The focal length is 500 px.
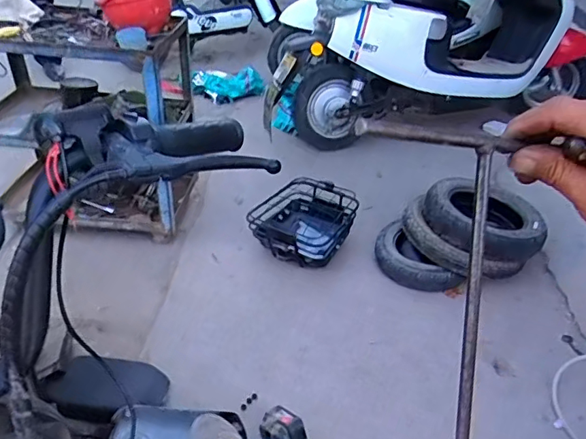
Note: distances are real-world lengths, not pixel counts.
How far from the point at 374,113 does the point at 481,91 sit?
1.697ft

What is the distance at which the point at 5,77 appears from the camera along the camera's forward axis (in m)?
1.632

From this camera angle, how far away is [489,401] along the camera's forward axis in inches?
49.13

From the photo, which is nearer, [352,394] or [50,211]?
[50,211]

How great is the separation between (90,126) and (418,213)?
1281mm

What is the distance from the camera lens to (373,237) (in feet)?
5.770

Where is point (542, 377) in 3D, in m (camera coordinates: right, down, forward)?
(0.657, 0.416, 1.307)

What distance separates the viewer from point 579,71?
232.4 cm

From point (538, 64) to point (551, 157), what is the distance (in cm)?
222.2

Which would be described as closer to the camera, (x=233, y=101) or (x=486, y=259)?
(x=486, y=259)

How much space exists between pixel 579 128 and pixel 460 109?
2003 mm

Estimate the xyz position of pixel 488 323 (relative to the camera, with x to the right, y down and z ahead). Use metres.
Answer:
(0.561, 0.300, 1.432)

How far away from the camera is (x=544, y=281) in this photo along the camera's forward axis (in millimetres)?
1501

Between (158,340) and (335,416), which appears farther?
(158,340)

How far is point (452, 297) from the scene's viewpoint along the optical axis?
4.941ft

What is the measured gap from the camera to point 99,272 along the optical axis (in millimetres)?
1534

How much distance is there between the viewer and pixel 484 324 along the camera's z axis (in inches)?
56.10

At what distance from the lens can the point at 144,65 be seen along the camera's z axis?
1.330 m

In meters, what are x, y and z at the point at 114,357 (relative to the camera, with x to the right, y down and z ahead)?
(-0.467, 0.360, 1.329)

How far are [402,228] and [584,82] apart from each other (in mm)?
1518

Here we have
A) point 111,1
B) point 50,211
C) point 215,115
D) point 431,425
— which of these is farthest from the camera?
point 215,115

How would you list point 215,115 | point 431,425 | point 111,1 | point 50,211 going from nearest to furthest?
point 50,211 → point 431,425 → point 111,1 → point 215,115

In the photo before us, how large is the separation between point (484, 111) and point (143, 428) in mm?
1869
